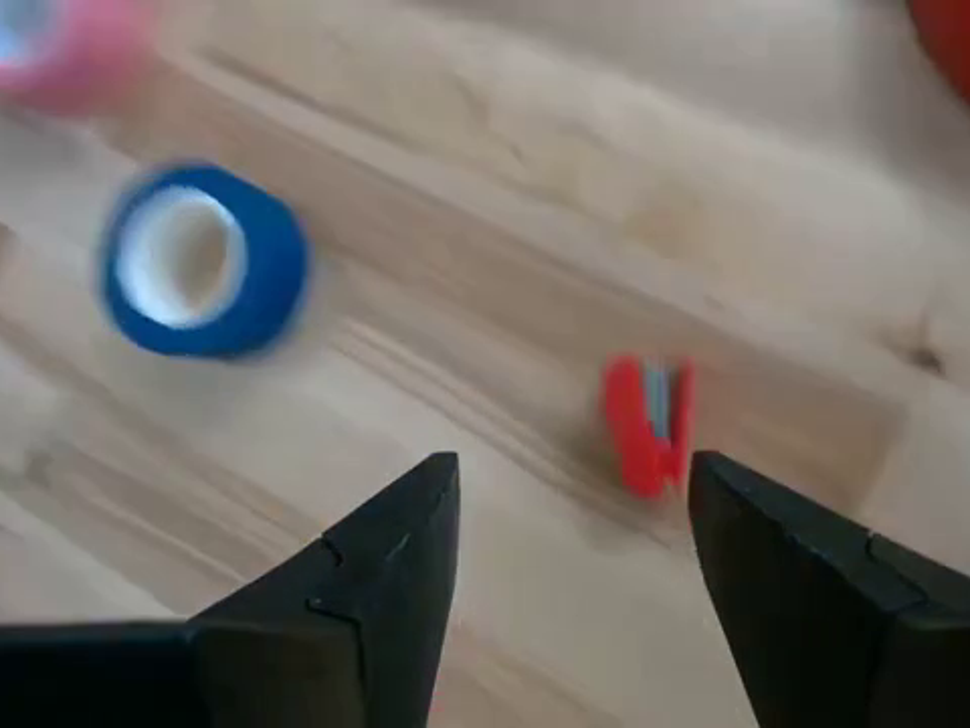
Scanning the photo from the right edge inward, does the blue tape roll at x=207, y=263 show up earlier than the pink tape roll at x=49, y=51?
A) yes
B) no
A)

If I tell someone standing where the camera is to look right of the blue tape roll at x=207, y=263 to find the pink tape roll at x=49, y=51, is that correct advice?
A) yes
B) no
B)

